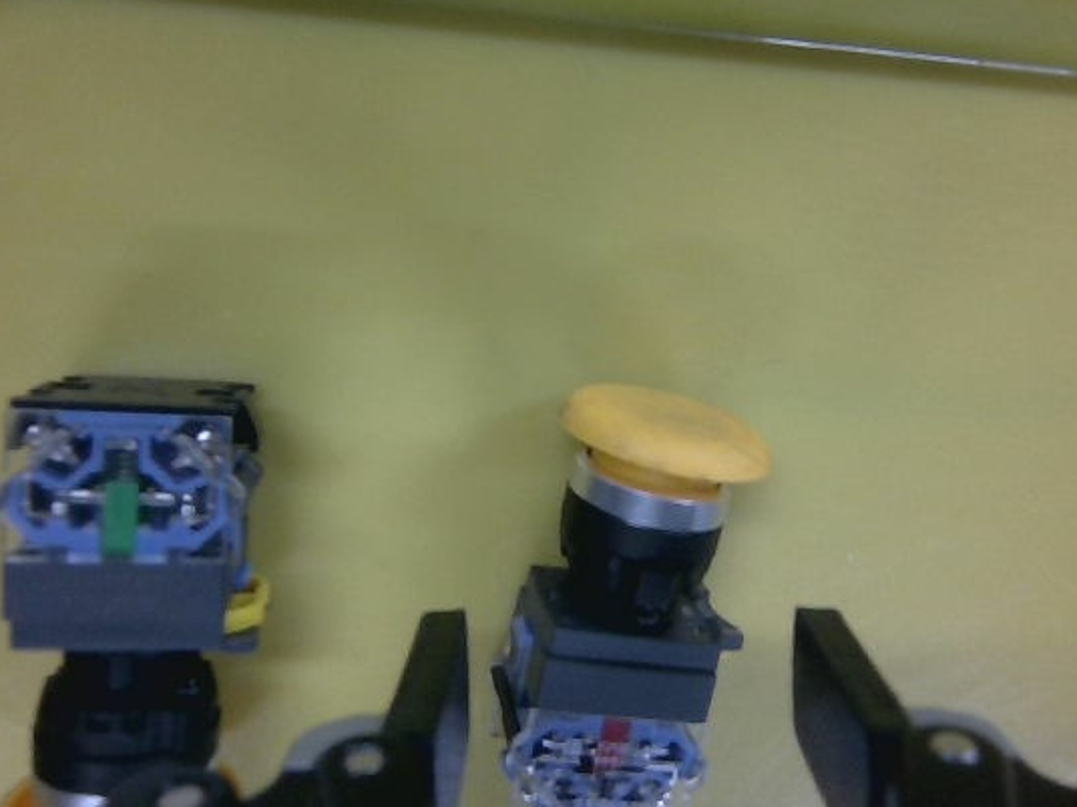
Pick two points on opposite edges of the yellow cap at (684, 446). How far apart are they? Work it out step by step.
Physical span ≈ 4.0 cm
Edges: (563, 422), (770, 464)
Apparent span = √((770 - 563)² + (464 - 422)²) = 211 px
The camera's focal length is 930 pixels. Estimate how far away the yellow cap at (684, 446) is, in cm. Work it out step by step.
Depth = focal length · physical span / apparent span = 930 · 4.0 / 211 = 17.6 cm
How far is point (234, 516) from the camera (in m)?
0.149
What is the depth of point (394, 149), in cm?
17.4
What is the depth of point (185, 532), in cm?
14.6
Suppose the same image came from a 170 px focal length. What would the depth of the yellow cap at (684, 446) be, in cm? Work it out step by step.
Depth = focal length · physical span / apparent span = 170 · 4.0 / 211 = 3.2 cm
